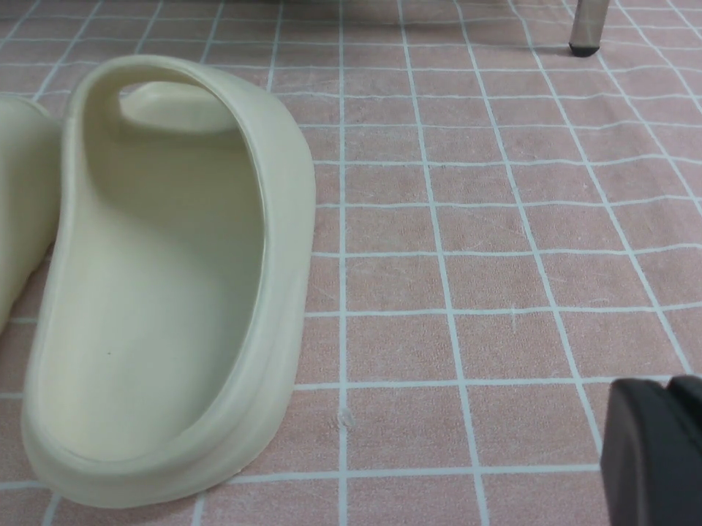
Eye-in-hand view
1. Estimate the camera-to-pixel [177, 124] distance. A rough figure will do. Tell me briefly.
Close to 0.38 m.
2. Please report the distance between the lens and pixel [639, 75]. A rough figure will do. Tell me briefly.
Maybe 0.46 m.
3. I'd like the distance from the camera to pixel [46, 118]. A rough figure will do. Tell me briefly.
0.34 m.
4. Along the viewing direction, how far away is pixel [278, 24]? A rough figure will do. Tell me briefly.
0.53 m, roughly.
